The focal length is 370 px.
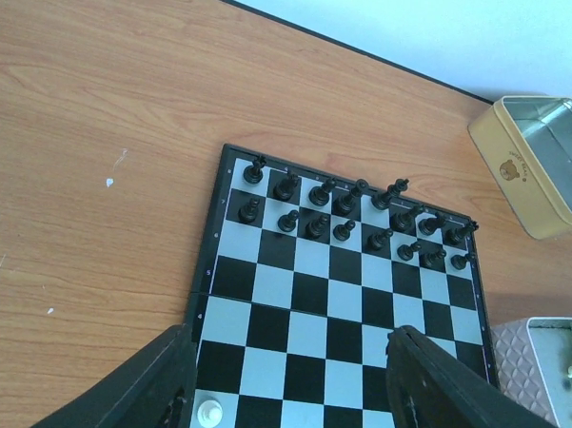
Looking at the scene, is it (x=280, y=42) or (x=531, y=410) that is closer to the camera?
(x=531, y=410)

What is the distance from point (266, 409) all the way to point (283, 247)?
0.122 m

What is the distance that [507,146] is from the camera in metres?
0.464

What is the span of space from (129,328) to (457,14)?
0.526 meters

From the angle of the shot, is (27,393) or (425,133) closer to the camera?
(27,393)

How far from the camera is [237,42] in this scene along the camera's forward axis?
432 mm

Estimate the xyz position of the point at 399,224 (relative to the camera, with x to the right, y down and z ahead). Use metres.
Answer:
(0.111, 0.011, 0.364)

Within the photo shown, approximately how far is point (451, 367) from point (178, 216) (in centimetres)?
27.2

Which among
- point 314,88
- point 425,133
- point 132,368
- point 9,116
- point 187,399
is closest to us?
point 132,368

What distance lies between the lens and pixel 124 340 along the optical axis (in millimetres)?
256

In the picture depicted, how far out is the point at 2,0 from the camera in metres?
0.348

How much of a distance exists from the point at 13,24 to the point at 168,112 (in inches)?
6.30

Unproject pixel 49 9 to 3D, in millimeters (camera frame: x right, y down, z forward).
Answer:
(-232, -201, 363)

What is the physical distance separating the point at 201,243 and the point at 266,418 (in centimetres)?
13.4

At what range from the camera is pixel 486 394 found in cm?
6.0

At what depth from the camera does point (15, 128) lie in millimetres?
297

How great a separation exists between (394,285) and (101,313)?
23.9cm

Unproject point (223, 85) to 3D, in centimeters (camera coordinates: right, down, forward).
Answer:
(-6.7, -13.7, 39.5)

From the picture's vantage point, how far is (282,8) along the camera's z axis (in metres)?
0.493

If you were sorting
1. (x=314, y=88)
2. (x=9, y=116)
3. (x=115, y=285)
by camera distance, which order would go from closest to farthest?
1. (x=115, y=285)
2. (x=9, y=116)
3. (x=314, y=88)

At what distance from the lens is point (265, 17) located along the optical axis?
475mm

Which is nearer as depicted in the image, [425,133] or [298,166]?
[298,166]

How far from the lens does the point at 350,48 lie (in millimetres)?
529
